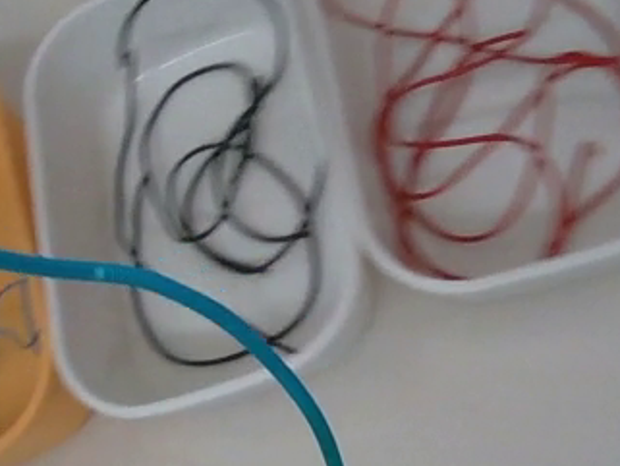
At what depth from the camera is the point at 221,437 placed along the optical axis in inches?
15.90

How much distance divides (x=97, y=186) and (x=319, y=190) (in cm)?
13.9

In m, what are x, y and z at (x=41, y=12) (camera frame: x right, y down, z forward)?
(-0.188, -0.154, 0.553)

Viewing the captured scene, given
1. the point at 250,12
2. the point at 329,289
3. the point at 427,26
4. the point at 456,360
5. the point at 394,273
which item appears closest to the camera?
the point at 394,273

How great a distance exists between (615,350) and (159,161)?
0.931 feet

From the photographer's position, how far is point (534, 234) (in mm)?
380

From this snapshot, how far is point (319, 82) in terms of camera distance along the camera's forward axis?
379 millimetres

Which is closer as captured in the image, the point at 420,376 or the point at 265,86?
the point at 420,376

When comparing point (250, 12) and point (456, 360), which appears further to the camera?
point (250, 12)

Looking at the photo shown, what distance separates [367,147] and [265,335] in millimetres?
114

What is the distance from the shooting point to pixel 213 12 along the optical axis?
468 mm

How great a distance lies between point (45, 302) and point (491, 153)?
0.24 metres

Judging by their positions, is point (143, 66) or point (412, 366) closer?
point (412, 366)

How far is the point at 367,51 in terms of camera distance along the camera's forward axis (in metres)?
0.43

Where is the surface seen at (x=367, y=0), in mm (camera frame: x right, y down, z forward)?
(34, -133, 446)

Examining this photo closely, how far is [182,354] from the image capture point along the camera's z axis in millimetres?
426

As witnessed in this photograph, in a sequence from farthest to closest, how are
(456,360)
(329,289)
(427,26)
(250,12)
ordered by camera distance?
1. (250,12)
2. (427,26)
3. (329,289)
4. (456,360)

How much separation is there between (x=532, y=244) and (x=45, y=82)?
288 mm

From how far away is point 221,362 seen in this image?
0.41m

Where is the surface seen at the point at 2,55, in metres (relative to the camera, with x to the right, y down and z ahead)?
(-0.216, -0.124, 0.552)

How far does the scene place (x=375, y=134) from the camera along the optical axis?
0.42 metres

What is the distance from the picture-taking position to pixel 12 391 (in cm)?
45.4

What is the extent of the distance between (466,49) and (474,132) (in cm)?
5.0
